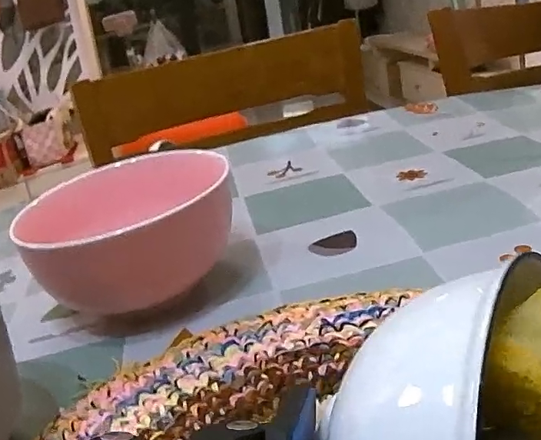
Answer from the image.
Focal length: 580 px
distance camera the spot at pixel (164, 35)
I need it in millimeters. 3662 millimeters.
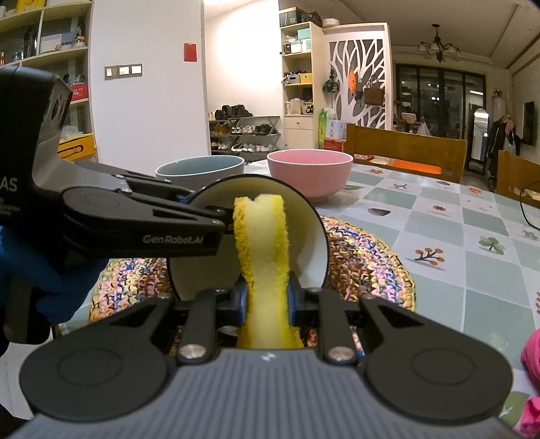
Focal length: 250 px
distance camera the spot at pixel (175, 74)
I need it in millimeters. 1444 millimeters.
